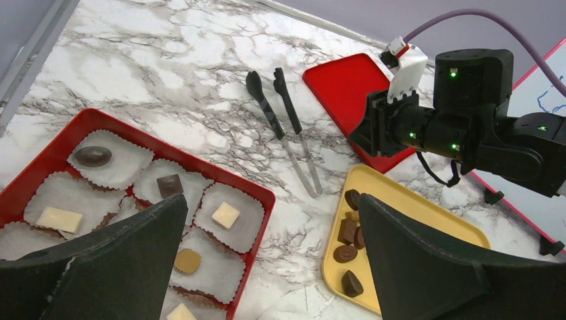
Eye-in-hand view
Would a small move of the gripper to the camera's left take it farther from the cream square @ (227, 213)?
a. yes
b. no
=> b.
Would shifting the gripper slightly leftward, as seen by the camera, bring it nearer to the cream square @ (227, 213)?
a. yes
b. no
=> a.
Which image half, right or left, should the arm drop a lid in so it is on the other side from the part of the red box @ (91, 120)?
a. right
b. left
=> a.
